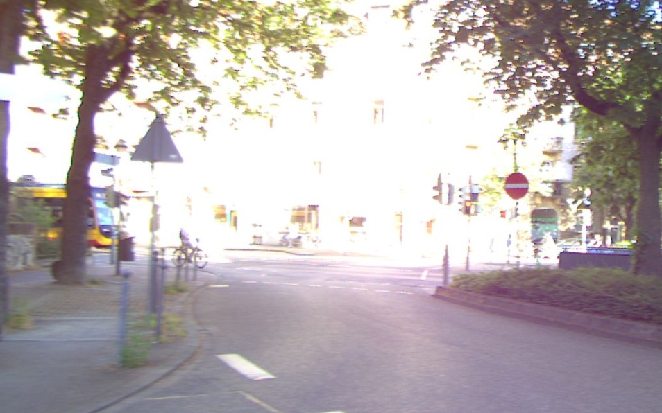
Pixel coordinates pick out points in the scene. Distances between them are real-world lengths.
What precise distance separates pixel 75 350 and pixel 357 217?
47.0 metres

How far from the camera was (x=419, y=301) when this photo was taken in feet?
47.9

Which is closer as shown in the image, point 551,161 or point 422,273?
point 422,273

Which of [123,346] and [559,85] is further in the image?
[559,85]

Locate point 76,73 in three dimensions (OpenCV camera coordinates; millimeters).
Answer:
(-6351, -3222, 18579)

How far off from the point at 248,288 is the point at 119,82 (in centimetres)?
580

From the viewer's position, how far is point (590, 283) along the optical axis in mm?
11524

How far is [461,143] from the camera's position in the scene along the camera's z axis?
5063 cm

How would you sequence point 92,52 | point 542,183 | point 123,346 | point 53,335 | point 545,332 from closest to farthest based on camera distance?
point 123,346 → point 53,335 → point 545,332 → point 92,52 → point 542,183

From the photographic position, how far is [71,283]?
1555cm

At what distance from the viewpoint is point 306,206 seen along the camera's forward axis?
191 ft

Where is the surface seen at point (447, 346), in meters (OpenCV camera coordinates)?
(1.51, 1.74, 8.64)

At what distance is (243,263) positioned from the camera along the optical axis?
90.9ft

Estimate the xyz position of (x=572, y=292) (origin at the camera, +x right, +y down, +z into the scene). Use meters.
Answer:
(4.35, 1.49, 11.81)

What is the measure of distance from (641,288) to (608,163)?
23.5 ft

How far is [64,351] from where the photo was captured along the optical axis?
815cm

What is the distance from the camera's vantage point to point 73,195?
1634 cm

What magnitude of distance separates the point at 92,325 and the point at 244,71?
11830 millimetres

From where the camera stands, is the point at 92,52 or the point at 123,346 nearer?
the point at 123,346

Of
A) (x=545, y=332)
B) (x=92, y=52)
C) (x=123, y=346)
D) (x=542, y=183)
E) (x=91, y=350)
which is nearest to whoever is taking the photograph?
(x=123, y=346)

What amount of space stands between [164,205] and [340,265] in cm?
3399

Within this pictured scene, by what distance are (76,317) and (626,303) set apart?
866cm

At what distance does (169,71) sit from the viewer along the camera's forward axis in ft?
69.7
